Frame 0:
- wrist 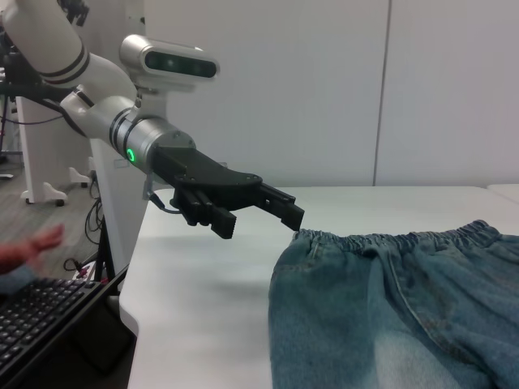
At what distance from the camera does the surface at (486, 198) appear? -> The depth is 84.1 centimeters.
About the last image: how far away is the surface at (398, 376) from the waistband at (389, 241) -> Estimated: 26.5 centimeters.
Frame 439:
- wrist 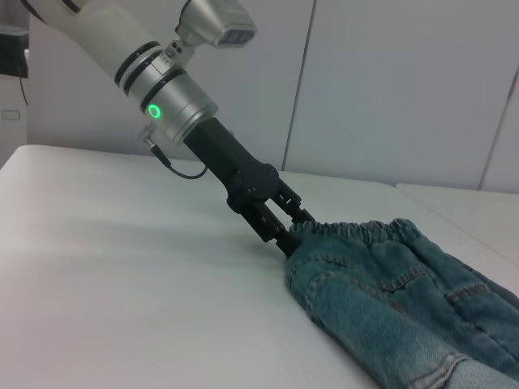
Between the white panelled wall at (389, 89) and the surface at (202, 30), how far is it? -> It comes to 47.5 centimeters.
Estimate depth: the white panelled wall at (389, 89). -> Somewhere near 82.1 centimeters.
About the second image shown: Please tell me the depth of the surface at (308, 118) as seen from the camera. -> I'd estimate 82.0 centimeters.
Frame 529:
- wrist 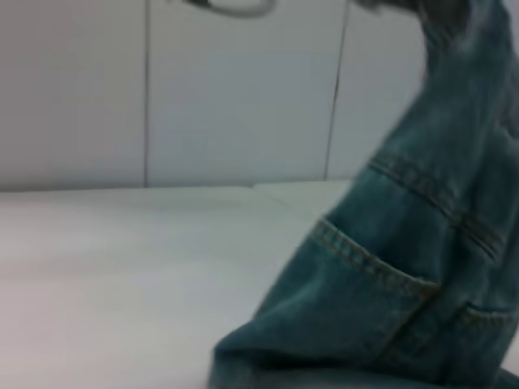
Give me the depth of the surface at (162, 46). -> The depth is 80.5 centimeters.
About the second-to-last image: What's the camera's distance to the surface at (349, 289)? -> Approximately 37.1 centimeters.
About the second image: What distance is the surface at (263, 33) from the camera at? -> 75.2 centimeters or so.
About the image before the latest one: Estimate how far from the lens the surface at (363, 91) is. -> I'd estimate 81.6 centimeters.
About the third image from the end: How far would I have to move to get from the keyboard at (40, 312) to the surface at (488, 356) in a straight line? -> It's about 67.7 centimeters.
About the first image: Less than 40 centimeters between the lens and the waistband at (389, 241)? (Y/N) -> N
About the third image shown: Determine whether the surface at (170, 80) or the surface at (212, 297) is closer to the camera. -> Looks like the surface at (212, 297).
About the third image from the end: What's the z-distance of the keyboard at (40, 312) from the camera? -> Around 78.6 centimeters.
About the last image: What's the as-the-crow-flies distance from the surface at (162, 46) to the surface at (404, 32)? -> It's about 51.4 centimeters.
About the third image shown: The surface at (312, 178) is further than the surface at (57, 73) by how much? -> Close to 27.6 centimeters.
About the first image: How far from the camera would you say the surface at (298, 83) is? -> 84.7 centimeters or so.
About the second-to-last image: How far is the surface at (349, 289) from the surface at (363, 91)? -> About 51.6 centimeters apart.
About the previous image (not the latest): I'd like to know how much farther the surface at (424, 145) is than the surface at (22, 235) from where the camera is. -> About 43.0 centimeters further away.
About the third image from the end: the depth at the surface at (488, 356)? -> The depth is 34.7 centimeters.
